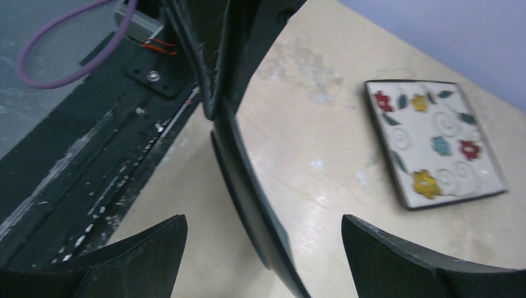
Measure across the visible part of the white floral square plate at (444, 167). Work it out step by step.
Actual size ≈ 20.9 cm
Edge pixels: (416, 81), (457, 201)
Apparent size = sqrt((457 - 416)^2 + (201 - 81)^2) = 127 px
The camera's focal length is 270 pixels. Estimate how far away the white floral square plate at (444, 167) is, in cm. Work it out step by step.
Distance from the camera = focal length * actual size / apparent size = 270 * 20.9 / 127 = 44.4 cm
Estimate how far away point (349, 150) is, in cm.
39.7
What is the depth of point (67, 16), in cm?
34.3
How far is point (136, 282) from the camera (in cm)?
8.7
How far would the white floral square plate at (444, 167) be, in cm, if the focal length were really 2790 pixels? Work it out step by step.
Distance from the camera = focal length * actual size / apparent size = 2790 * 20.9 / 127 = 459.1 cm
